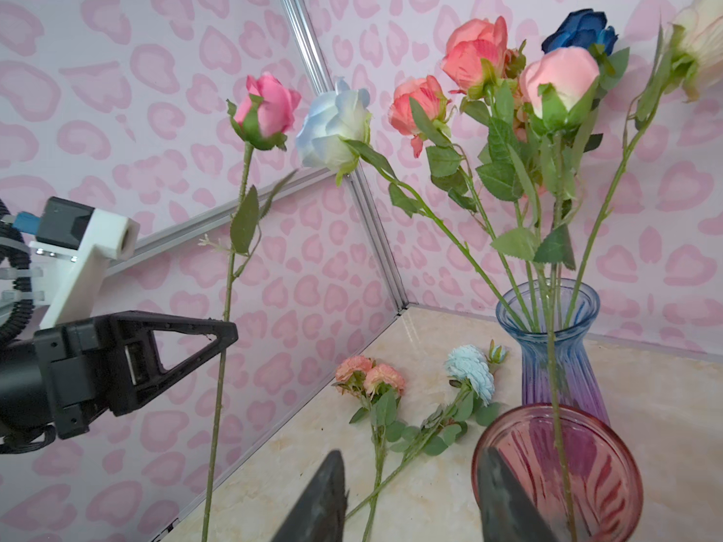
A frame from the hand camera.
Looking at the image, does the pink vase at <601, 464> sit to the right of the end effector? yes
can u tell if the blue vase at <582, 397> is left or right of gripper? Right, I think.
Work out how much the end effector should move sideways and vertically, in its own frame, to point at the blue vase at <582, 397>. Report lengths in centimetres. The in-plane displacement from the gripper axis to the blue vase at <582, 397> amounts to 19.1 centimetres to the right and 17.7 centimetres down.
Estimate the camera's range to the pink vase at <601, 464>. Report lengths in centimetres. The pink vase at <601, 464> sits about 21.3 centimetres away.
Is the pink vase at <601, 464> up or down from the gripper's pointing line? In the gripper frame, pointing straight at the pink vase at <601, 464> requires the gripper to move down.
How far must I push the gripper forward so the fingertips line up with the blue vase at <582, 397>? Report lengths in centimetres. 19.9 centimetres more.
